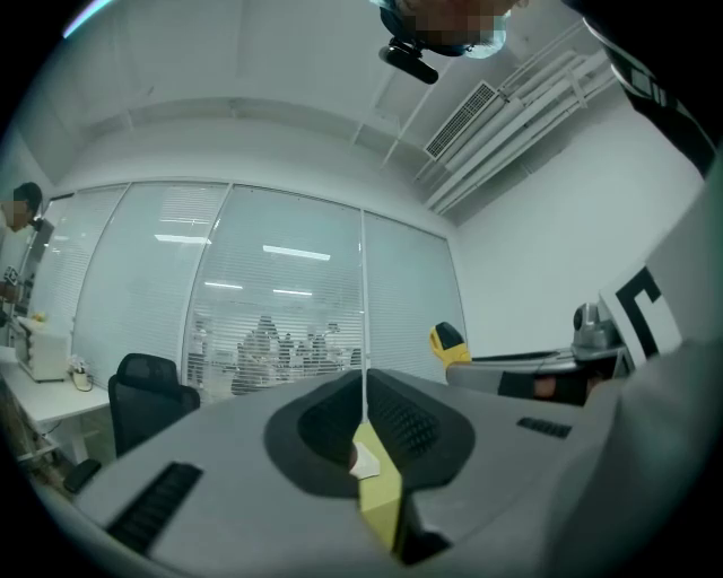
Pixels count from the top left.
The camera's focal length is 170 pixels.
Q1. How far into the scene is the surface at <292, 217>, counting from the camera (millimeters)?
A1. 1117 millimeters

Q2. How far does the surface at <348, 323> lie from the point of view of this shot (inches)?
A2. 41.4 inches

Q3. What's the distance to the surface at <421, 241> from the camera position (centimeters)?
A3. 157.7 centimeters

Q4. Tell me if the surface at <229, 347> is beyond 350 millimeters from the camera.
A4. yes

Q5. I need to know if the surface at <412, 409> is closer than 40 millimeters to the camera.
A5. no

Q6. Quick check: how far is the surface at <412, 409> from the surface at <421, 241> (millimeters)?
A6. 1684 millimeters

